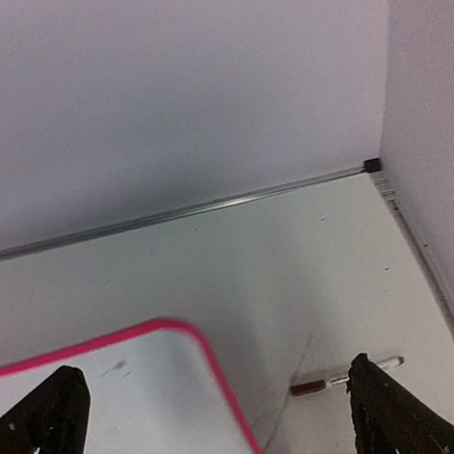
In the gripper's forward direction, the gap from the tips to the whiteboard seen at column 163, row 399 measures 6.2 centimeters.
Getting the TCP in line with the whiteboard seen at column 163, row 399 takes 3.3 centimeters to the left and 10.3 centimeters down.
